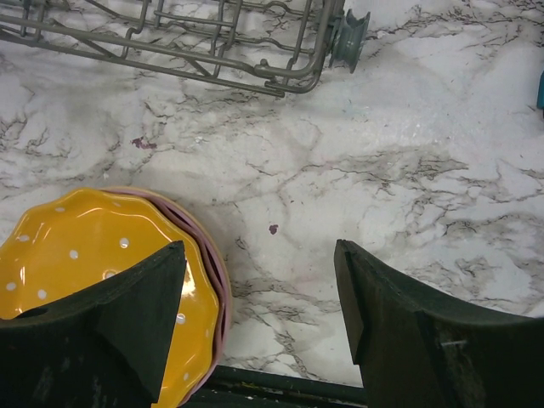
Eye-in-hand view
What's the distance between point (410, 310) and point (286, 360) in inches?
Approx. 10.6 inches
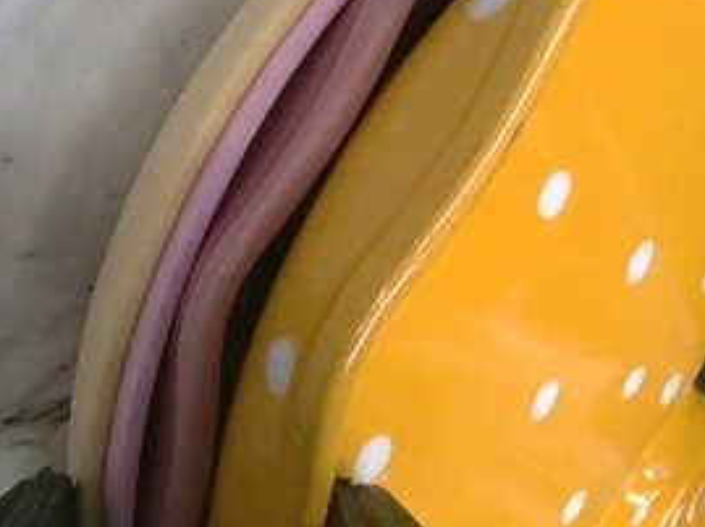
What's the distance between point (221, 258) and point (365, 111) in inches?
Approx. 1.0 inches
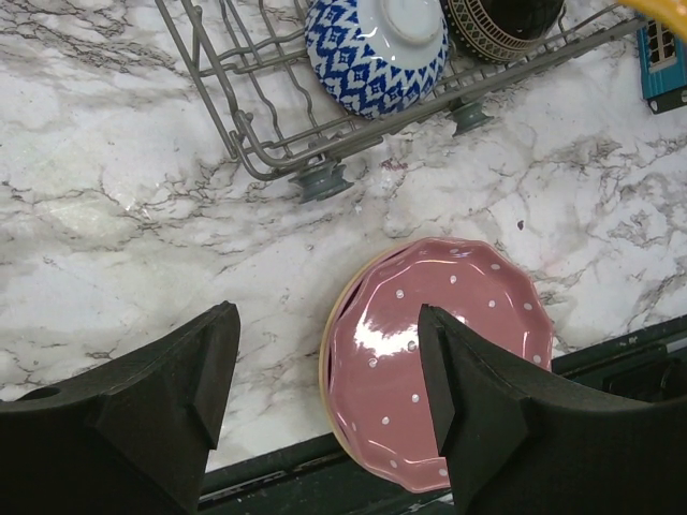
What's the distance between point (371, 203) and point (244, 222) in inches?
Approx. 4.2 inches
